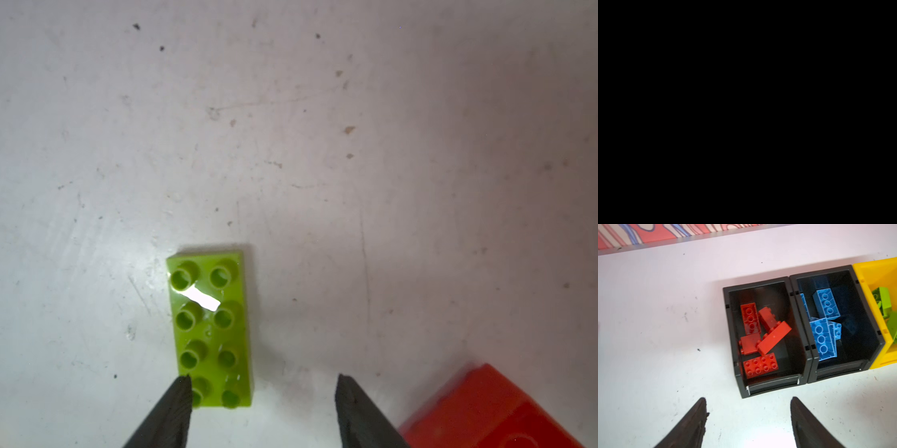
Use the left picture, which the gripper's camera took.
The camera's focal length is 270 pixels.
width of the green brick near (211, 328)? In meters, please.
0.032m
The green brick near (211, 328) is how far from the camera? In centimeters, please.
11.4cm
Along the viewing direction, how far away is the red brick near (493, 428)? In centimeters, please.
9.2cm
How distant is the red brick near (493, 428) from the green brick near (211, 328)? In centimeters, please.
10.6cm
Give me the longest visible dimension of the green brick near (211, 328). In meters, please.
0.063m
